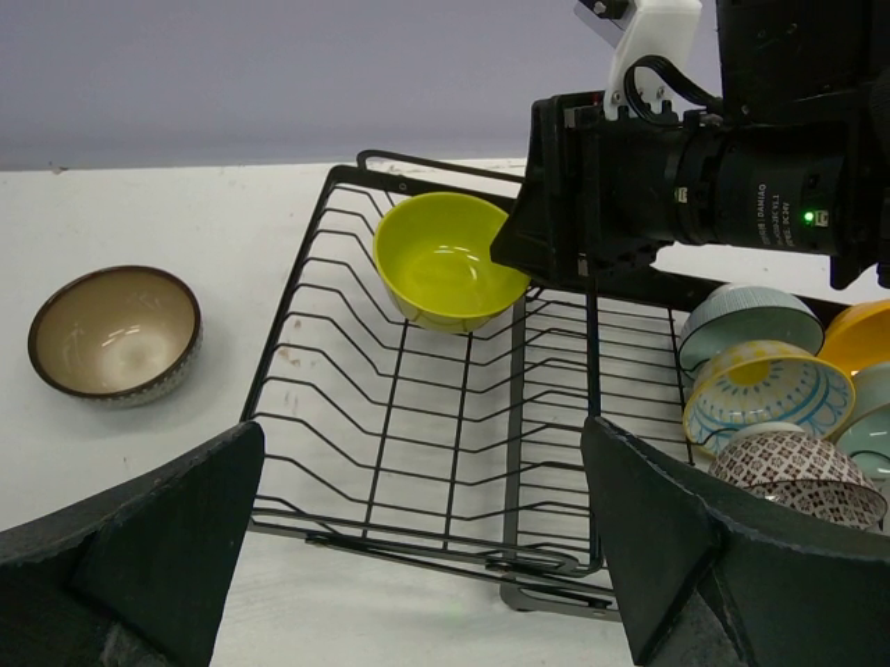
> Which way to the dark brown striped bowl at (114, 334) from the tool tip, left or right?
Left
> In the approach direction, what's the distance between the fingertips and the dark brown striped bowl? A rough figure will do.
21 centimeters
